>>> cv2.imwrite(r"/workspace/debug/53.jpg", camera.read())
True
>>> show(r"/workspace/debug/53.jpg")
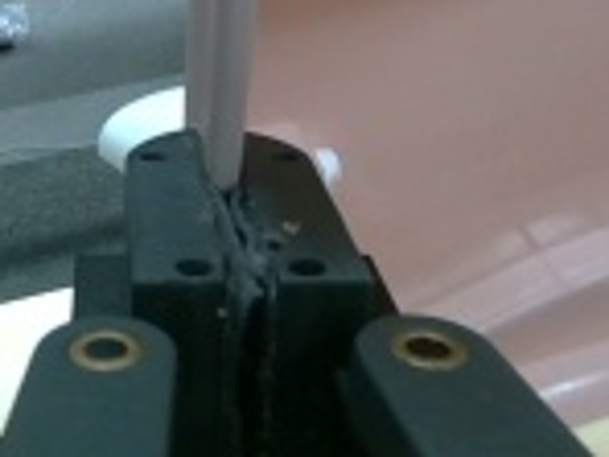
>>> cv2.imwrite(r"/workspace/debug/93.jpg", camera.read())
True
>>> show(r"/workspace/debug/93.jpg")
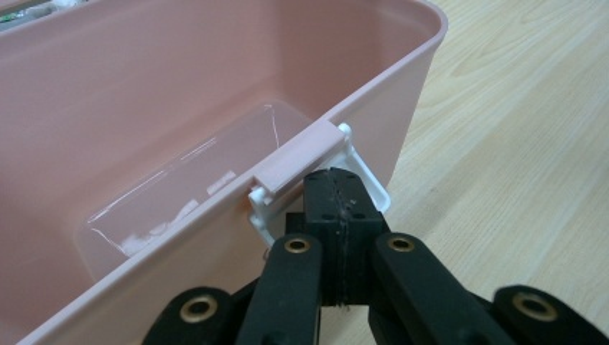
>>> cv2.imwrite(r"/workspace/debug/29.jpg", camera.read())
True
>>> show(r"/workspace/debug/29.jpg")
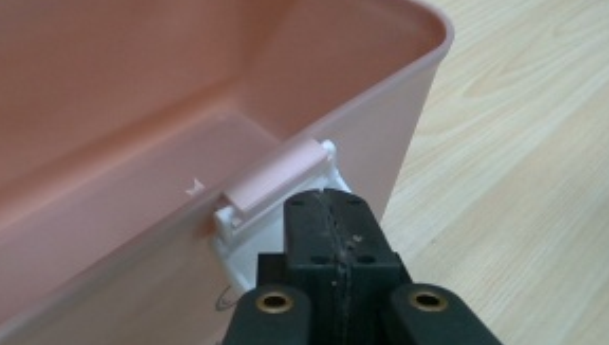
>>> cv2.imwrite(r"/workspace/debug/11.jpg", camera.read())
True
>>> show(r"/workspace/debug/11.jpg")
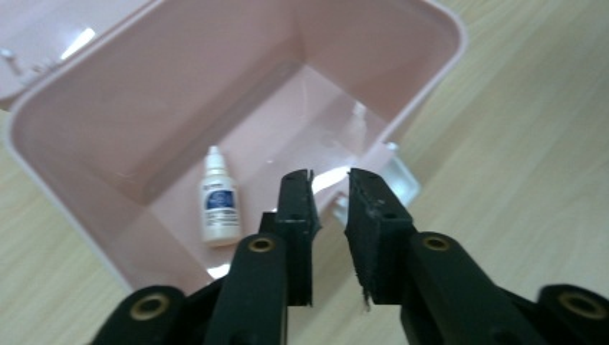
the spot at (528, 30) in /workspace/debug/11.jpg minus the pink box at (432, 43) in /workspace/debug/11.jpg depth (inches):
5.4
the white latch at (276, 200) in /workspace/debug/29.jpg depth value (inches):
4.6
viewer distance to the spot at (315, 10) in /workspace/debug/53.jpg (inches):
6.4
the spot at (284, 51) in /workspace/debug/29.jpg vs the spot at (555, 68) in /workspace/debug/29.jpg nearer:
spot at (284, 51) in /workspace/debug/29.jpg
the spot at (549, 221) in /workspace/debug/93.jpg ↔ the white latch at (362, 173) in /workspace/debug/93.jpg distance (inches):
7.8
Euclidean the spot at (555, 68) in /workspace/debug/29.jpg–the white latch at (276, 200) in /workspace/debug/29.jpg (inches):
14.7
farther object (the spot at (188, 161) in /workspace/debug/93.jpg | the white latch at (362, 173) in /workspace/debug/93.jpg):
spot at (188, 161) in /workspace/debug/93.jpg
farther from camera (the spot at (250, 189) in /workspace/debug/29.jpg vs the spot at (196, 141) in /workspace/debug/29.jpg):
spot at (196, 141) in /workspace/debug/29.jpg
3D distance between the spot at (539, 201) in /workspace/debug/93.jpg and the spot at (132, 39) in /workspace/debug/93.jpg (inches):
11.8
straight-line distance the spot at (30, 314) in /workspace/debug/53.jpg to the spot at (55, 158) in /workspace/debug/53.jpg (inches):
47.8
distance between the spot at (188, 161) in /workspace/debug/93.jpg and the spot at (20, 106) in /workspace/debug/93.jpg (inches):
4.3
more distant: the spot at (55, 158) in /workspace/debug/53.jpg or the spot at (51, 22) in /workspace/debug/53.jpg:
spot at (51, 22) in /workspace/debug/53.jpg
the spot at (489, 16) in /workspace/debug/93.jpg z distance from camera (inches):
15.2
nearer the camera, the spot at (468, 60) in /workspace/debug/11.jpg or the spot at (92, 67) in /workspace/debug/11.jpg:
spot at (92, 67) in /workspace/debug/11.jpg
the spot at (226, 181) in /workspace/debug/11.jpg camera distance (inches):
9.8
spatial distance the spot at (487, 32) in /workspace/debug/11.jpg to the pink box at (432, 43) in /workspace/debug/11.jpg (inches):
7.6
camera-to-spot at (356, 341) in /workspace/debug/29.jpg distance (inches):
3.0
